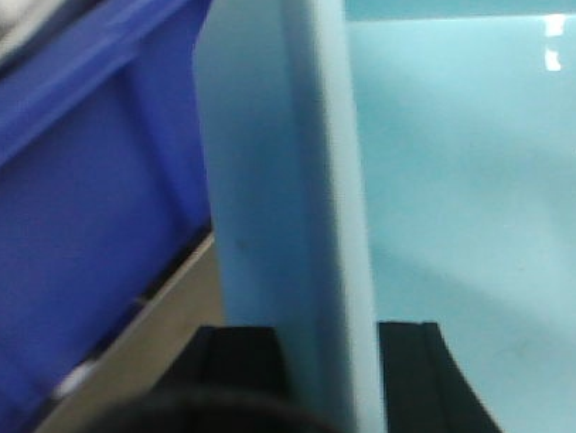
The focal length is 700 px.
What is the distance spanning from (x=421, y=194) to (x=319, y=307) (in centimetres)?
11.0

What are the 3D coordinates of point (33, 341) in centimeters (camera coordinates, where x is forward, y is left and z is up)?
(35.4, 12.5, -6.1)

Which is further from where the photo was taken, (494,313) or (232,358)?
(494,313)

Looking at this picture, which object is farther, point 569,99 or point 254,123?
point 569,99

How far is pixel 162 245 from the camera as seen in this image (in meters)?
0.41

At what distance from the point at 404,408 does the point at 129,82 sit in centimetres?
26.3

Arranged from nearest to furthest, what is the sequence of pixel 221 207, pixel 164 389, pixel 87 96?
1. pixel 164 389
2. pixel 221 207
3. pixel 87 96

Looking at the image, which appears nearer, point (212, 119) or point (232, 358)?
point (232, 358)

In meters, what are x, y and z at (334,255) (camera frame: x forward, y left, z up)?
(0.085, -0.006, -0.005)

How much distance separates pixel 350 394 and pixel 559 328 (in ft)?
0.41

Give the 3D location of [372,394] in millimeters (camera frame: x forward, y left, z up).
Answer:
(80, -10, -20)

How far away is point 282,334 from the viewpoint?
10.3 centimetres

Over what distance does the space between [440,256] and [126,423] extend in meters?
0.13

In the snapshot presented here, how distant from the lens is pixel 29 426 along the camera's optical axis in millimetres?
369

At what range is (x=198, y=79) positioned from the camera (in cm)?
17.0

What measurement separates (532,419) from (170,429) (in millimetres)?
130

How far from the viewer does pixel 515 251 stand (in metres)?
0.19

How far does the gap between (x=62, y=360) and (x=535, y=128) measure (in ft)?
0.92

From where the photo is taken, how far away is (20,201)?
0.30m

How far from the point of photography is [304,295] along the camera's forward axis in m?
0.09

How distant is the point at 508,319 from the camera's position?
0.611 feet

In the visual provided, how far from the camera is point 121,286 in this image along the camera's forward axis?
15.52 inches

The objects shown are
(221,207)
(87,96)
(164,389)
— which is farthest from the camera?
(87,96)
